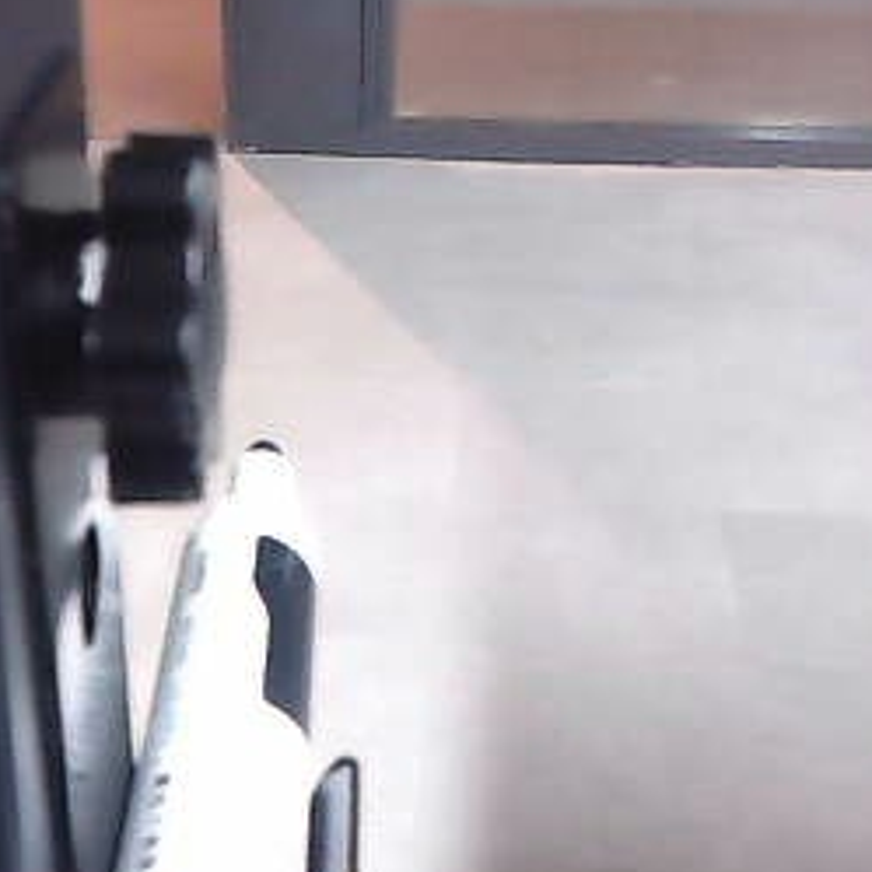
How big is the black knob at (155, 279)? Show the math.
Real span: about 2.3 cm
Opposite edges: (155, 138), (155, 499)
Apparent span = 499 - 138 = 361 px
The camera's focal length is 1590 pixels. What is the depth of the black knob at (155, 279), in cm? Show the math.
Distance = focal length * real span / apparent span = 1590 * 2.3 / 361 = 10.1 cm
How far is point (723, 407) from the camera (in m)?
2.047
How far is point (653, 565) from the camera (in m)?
1.732
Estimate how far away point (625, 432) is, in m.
1.990
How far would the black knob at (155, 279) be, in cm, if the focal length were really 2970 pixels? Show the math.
Distance = focal length * real span / apparent span = 2970 * 2.3 / 361 = 18.9 cm
